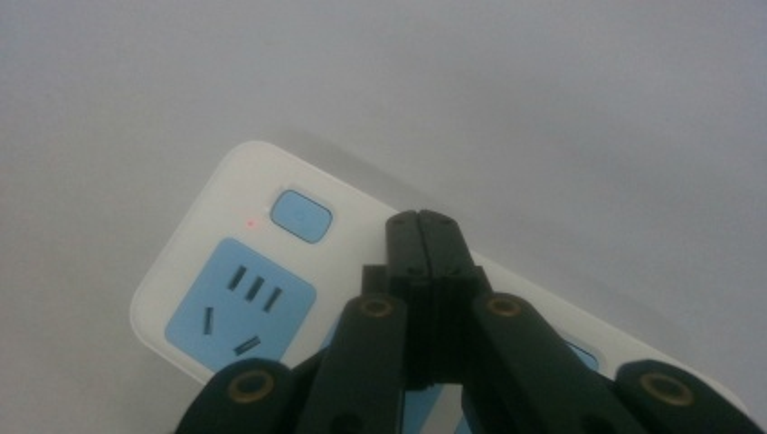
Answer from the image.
(1) Set the gripper width for the blue switch button at (301, 216): how wide is it?
Solution: 1.1 centimetres
(2) What does the blue switch button at (301, 216) measure lengthwise?
[a] 1.9 centimetres
[b] 6.9 centimetres
[c] 13.3 centimetres
[d] 3.6 centimetres
Solution: [a] 1.9 centimetres
(3) I want to know how far the blue switch button at (301, 216) is from the camera.
[a] 2.7 centimetres
[b] 4.4 centimetres
[c] 7.2 centimetres
[d] 11.8 centimetres
Solution: [d] 11.8 centimetres
(4) how far apart the blue switch button at (301, 216) and the power strip at (230, 272)
[a] 2.6 centimetres
[b] 1.5 centimetres
Solution: [a] 2.6 centimetres
